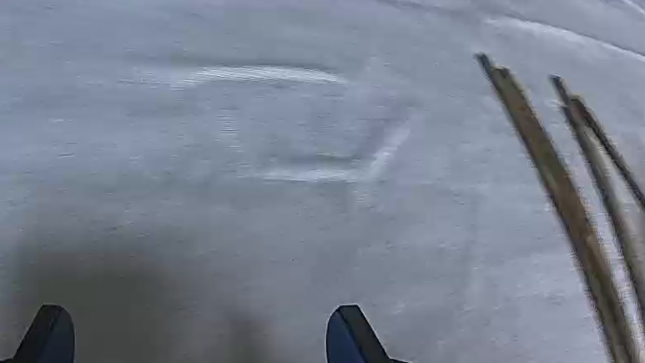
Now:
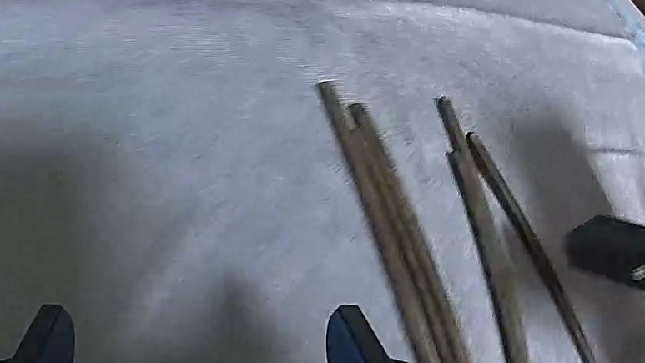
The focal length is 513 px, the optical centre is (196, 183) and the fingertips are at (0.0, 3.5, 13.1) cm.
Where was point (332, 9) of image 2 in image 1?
[480, 17]
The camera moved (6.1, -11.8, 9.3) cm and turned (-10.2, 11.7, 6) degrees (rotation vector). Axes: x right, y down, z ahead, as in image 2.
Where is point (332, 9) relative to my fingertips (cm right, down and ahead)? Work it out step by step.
Same point in image 1: (480, 17)
Lens distortion: too large to triangulate
Depth by eye ≈ 25.9 cm
Right of the camera ≈ 7.4 cm
Down from the camera ≈ -9.4 cm
Offset = (right, down, depth) - fingertips = (7.4, -9.4, 25.9) - (0.0, 3.5, 13.1) = (7.4, -12.9, 12.8) cm
Between the fingers? no
